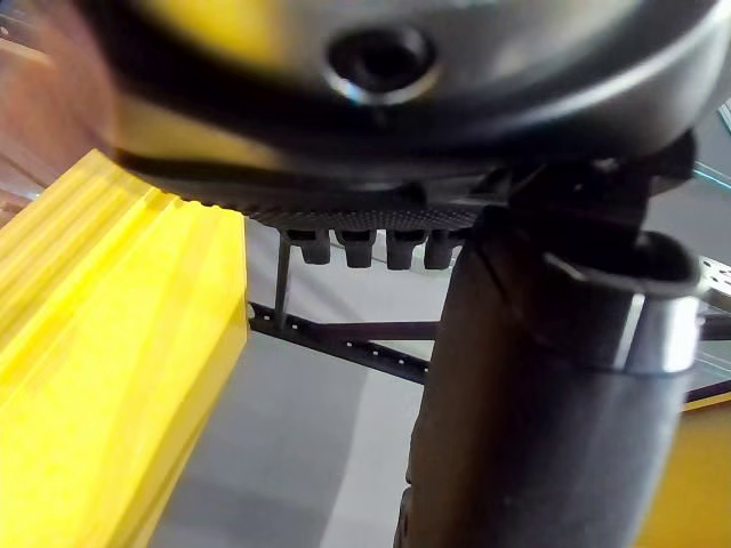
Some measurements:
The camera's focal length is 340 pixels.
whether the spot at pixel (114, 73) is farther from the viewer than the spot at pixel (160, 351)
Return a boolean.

False

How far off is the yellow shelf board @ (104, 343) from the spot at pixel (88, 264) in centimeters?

6.5

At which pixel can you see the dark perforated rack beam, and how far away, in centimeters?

(343, 343), 65.8 centimeters

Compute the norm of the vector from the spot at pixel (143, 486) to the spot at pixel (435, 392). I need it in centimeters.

46.9

